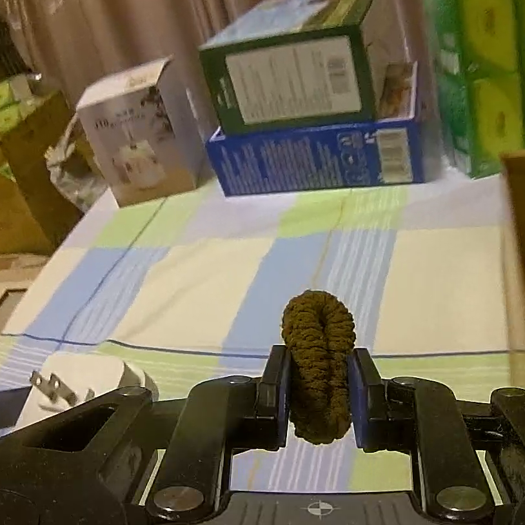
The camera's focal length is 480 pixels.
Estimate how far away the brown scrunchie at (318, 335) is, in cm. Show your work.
Physical span: about 4.3 cm
Opposite edges: (318, 291), (318, 444)
Span in the image = 444 - 291 = 153 px
Depth = focal length * physical span / span in the image = 480 * 4.3 / 153 = 13.5 cm
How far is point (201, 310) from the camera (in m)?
0.50
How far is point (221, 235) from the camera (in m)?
0.60
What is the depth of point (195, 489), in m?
0.06
